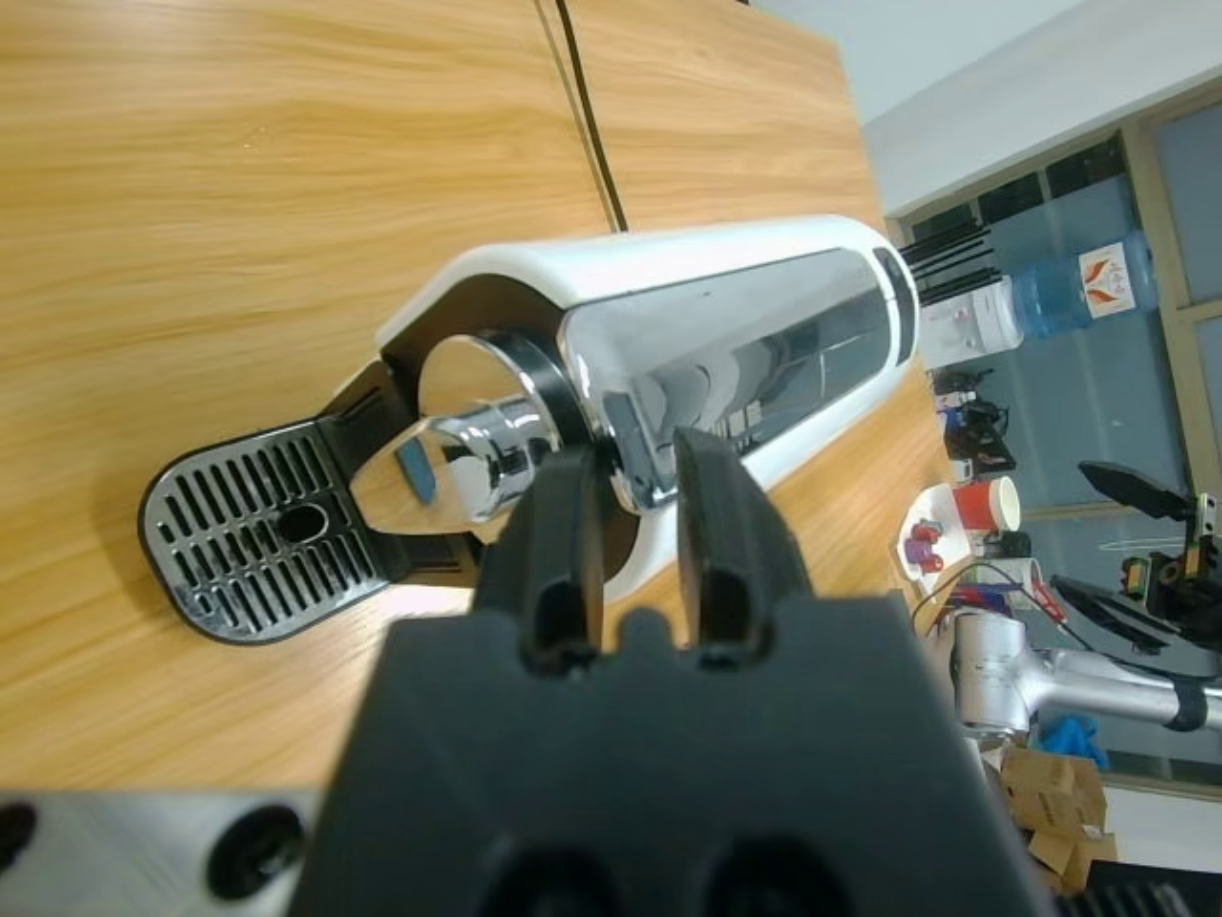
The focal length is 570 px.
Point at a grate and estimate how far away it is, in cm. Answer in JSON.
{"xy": [256, 543], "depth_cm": 23.3}
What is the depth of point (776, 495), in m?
0.549
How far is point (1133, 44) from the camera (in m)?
1.501
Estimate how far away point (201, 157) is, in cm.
25.3
